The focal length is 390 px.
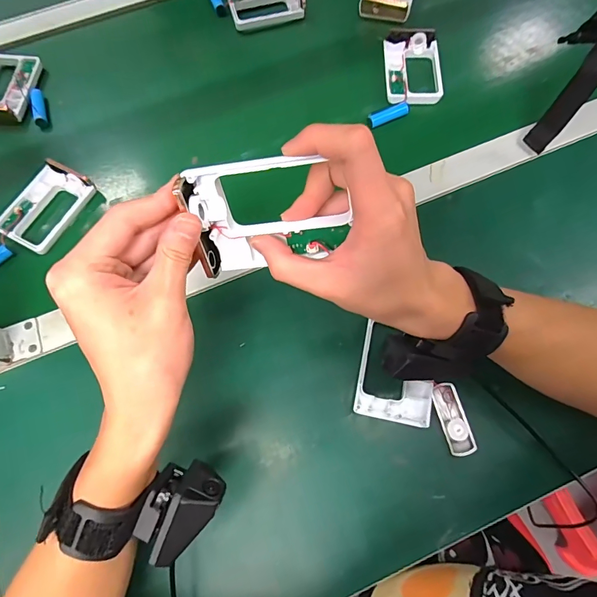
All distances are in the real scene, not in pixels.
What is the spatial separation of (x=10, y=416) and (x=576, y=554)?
1204 mm

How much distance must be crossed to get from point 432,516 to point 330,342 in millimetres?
172

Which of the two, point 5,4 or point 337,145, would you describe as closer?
point 337,145

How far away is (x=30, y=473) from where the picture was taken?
36.9cm

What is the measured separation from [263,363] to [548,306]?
9.57 inches

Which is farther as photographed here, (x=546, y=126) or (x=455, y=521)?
(x=546, y=126)

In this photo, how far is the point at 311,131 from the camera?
188 millimetres

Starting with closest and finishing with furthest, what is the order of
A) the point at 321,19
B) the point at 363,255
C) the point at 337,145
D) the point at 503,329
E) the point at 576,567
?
the point at 337,145 < the point at 363,255 < the point at 503,329 < the point at 321,19 < the point at 576,567

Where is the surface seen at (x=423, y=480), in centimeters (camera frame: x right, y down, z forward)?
(10.9, 15.8, 34.2)

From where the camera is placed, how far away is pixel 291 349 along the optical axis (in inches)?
15.17

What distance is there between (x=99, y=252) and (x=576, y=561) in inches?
49.03

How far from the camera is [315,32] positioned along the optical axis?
0.540m

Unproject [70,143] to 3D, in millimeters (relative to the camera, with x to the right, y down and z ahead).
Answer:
(-284, -193, 489)

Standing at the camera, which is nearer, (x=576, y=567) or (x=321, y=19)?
(x=321, y=19)

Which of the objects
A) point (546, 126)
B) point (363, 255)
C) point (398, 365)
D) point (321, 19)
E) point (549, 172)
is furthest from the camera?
point (321, 19)

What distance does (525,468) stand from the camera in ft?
1.127

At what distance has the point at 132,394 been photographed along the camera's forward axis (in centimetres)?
20.1

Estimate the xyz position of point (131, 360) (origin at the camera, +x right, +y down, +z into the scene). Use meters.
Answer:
(-0.083, 0.031, 0.196)

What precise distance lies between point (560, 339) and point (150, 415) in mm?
263

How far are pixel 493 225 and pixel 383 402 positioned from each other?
0.868ft

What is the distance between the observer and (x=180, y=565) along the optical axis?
324 millimetres

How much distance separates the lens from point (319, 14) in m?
0.550

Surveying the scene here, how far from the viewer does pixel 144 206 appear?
0.206 m
